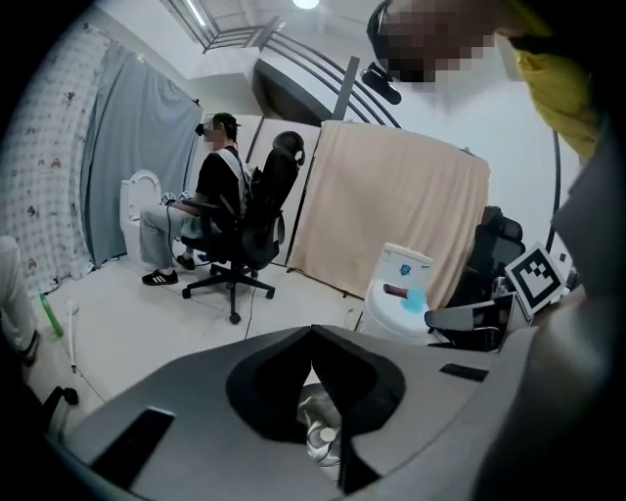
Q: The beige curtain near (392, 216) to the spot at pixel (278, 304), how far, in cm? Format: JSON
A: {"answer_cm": 123.5}
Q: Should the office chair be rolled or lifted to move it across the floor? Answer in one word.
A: Rolled
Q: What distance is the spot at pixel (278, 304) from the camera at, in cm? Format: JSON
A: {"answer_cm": 105.3}
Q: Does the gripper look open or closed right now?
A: The gripper looks nearly closed, with its dark tips meeting or almost meeting.
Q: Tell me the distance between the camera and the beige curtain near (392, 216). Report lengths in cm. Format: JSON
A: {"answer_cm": 123.9}
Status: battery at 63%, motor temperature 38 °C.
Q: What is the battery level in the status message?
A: The battery is at 63%.
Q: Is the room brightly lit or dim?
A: The room is brightly lit.
